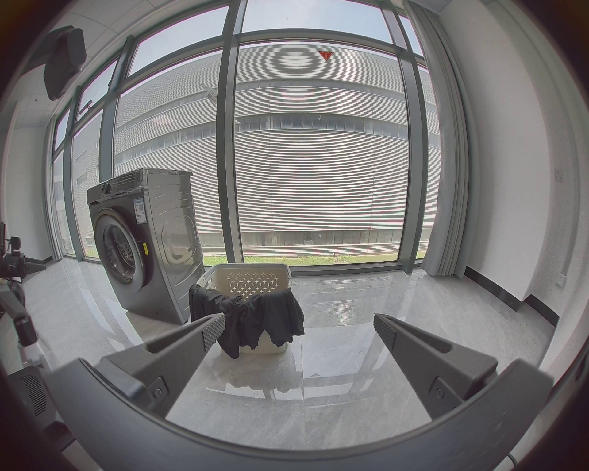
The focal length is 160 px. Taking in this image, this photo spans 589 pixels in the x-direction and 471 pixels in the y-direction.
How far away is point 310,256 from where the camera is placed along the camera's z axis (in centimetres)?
132.1

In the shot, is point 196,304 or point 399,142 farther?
point 399,142

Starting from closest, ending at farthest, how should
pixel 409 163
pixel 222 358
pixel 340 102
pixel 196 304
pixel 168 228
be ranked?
1. pixel 196 304
2. pixel 222 358
3. pixel 168 228
4. pixel 340 102
5. pixel 409 163

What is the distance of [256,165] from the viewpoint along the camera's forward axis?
109.6cm

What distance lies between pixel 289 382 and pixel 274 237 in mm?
969

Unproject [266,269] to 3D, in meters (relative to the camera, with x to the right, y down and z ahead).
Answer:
(-0.136, 0.159, 0.743)

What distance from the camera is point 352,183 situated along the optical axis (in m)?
1.15

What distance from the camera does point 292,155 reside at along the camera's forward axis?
107.9 centimetres

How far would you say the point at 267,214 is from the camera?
1206 mm

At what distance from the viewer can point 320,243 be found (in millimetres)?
1289

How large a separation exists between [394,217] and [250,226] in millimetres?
1211

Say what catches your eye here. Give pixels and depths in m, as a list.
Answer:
- basket (248, 281): 0.757 m
- clothes (248, 318): 0.478 m

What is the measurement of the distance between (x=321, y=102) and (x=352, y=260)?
1.29 metres

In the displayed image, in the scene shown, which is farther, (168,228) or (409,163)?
(409,163)

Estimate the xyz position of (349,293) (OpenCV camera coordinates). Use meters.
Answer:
(0.371, 0.400, 1.028)

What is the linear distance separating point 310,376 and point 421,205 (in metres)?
1.33

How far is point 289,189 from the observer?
115.6 cm

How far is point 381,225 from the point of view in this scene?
4.115 ft
